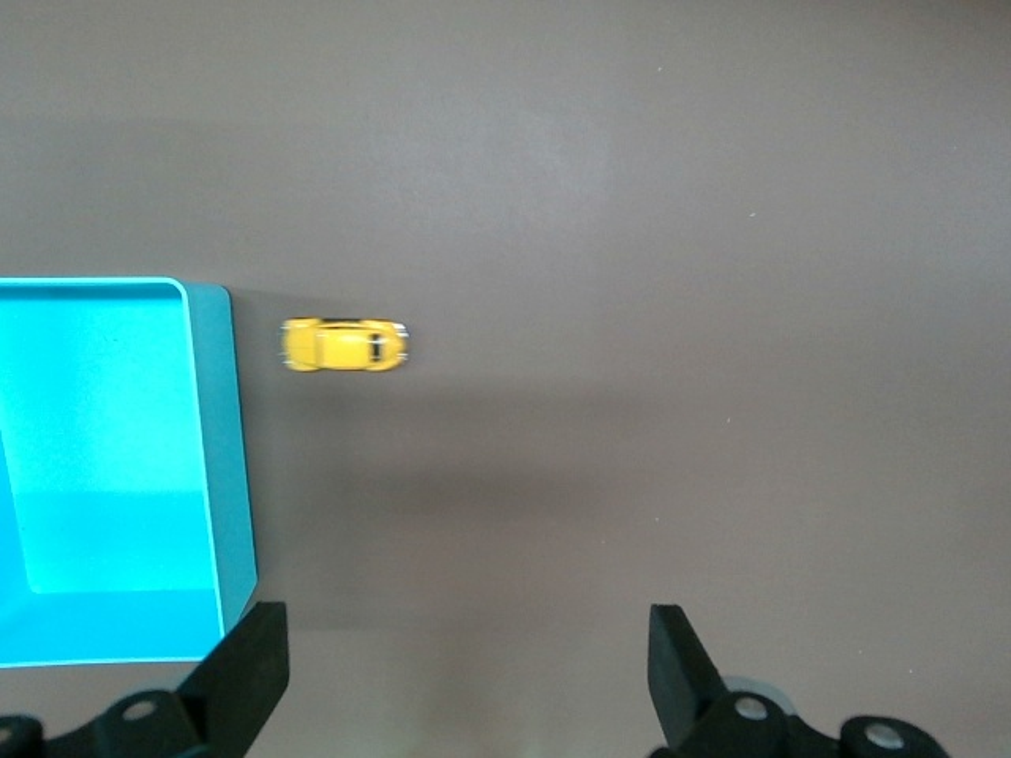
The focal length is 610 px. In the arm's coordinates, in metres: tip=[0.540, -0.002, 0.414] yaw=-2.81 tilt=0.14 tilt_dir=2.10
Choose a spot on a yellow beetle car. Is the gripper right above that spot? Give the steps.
Yellow beetle car: pixel (318, 343)
Going straight down, the gripper lands at: (486, 352)
Offset right in the image ~ -0.149 m
Offset up in the image ~ 0.016 m
Image right, in the arm's axes = (cos(yaw), sin(yaw)) = (cos(-2.81), sin(-2.81)) = (-0.946, -0.326)
Image up, in the arm's axes = (-sin(yaw), cos(yaw)) = (0.326, -0.946)
Move = offset right * image right + offset up * image up = -0.149 * (-0.946, -0.326) + 0.016 * (0.326, -0.946) = (0.146, 0.033) m
New position = tip + move = (0.540, -0.002) + (0.146, 0.033) = (0.686, 0.031) m
Length of the move = sqrt(0.146**2 + 0.033**2) = 0.150 m
Lined up (within 0.02 m)? 0.150 >= 0.02, so no
